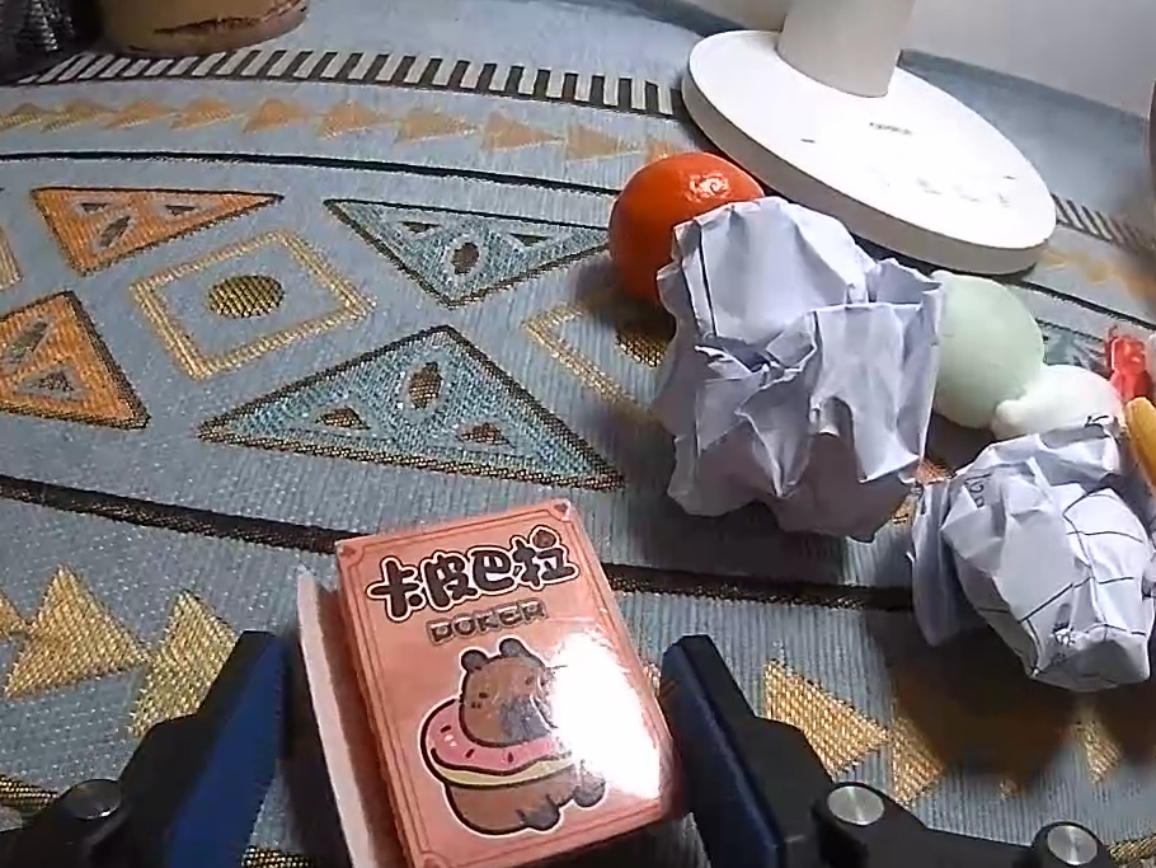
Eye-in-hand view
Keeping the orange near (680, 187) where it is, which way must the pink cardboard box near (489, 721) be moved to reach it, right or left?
right
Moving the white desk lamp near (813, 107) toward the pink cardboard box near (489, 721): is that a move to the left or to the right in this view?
left
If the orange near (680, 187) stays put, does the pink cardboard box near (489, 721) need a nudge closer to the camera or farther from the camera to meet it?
farther
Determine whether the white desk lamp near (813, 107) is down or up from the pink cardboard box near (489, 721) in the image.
up
